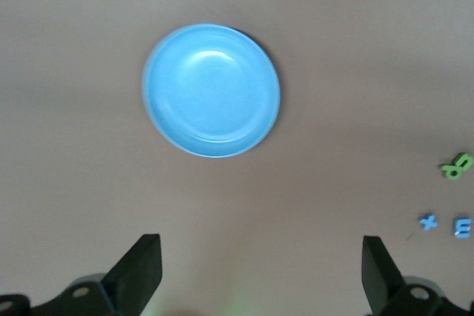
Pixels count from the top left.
[request] The gripper must shift which way to line up with the blue plate at x=212, y=88, left or right?
[reply] left
[request] From the fingertips, how far forward (along the gripper axis) is the blue plate at x=212, y=88 (cm)? Round it.
[reply] 36
